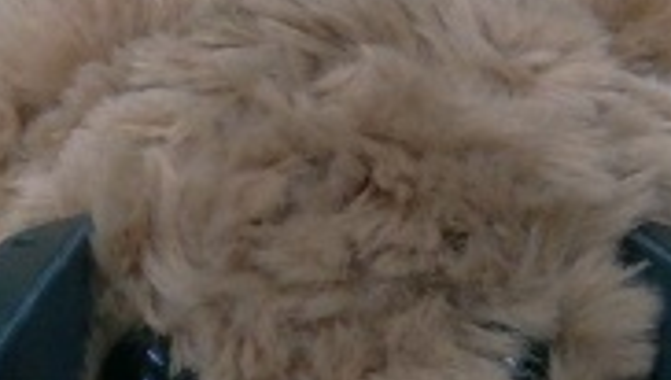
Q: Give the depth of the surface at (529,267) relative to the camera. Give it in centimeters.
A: 8.8 centimeters
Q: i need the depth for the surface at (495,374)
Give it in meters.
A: 0.083 meters
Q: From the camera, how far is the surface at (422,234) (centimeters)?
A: 8.7 centimeters
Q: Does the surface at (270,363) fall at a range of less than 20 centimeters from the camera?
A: Yes
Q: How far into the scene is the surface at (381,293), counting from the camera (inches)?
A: 3.3 inches
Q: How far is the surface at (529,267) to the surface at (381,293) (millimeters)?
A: 16 millimeters
